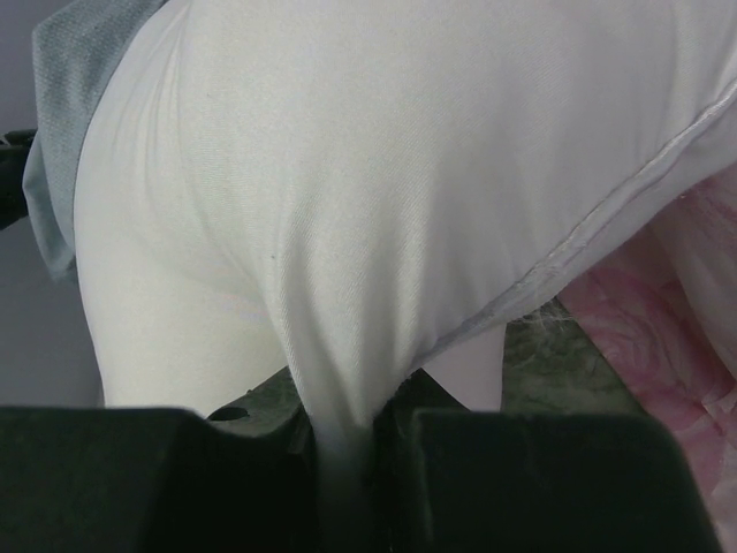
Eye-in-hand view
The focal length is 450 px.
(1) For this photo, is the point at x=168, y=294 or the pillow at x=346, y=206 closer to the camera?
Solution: pillow at x=346, y=206
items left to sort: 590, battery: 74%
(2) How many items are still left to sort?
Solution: 590 items
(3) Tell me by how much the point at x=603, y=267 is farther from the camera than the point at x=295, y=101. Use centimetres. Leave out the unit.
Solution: 18
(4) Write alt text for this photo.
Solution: A gripper's dark jaws pinch a bunched-up piece of white fabric, seen from close up.
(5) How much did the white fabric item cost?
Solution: Can't tell from the photo.
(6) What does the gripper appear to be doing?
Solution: Grasping a white fabric item, perhaps to move it.
